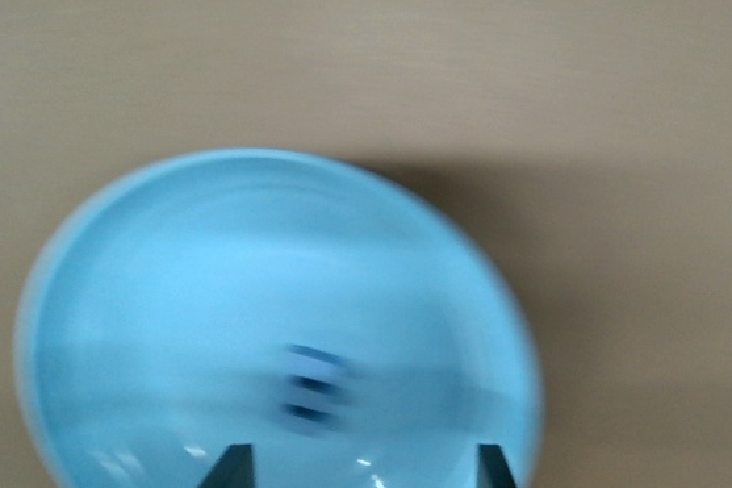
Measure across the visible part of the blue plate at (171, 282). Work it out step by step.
True size: about 22.6 cm
Opposite edges: (15, 365), (538, 365)
Size in pixels = 538 - 15 = 523 px
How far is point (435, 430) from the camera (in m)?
0.212
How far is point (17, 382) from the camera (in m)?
0.224
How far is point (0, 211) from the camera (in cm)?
20.2
